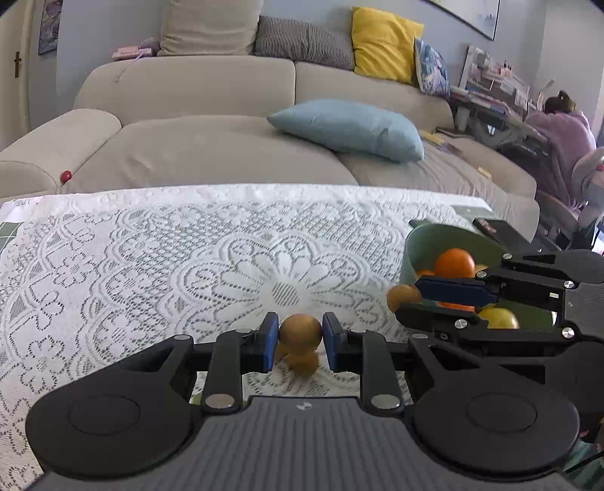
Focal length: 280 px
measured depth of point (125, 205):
40.4 cm
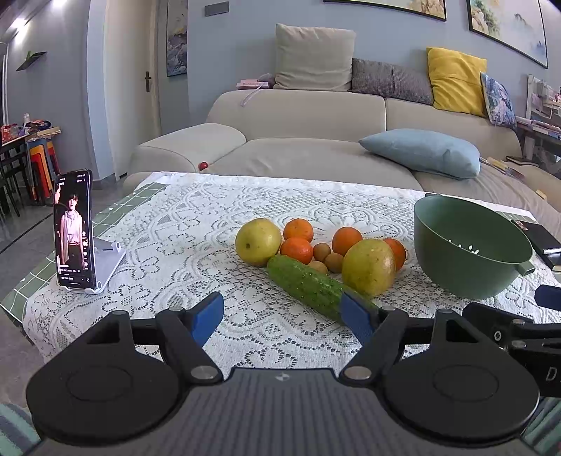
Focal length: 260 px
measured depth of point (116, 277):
32.4 cm
